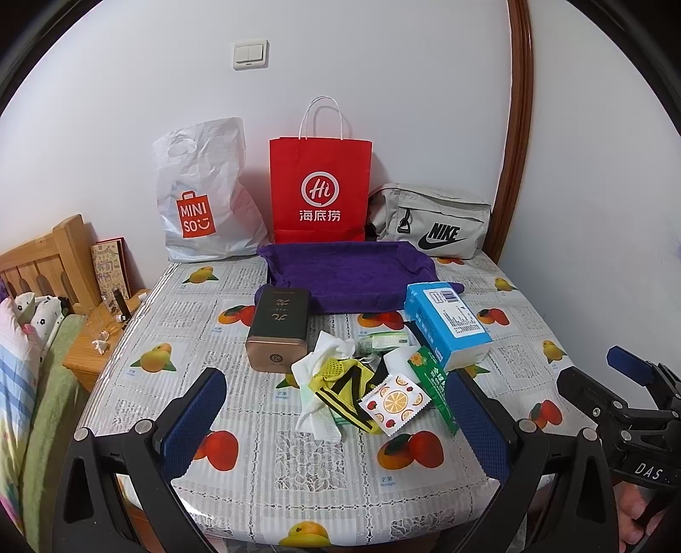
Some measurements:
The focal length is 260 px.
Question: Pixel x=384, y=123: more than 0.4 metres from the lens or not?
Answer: Yes

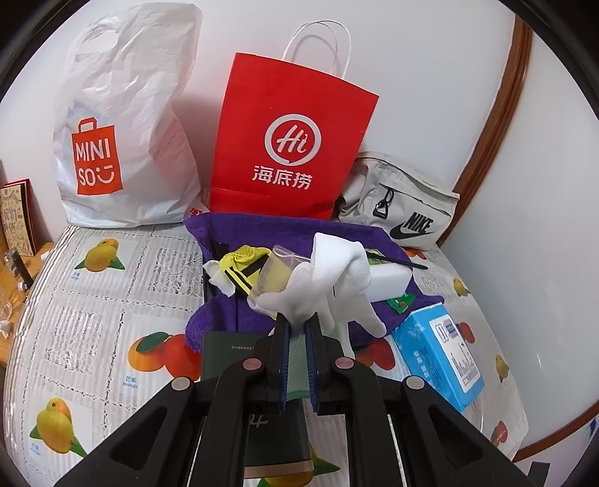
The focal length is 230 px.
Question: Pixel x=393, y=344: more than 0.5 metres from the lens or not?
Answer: No

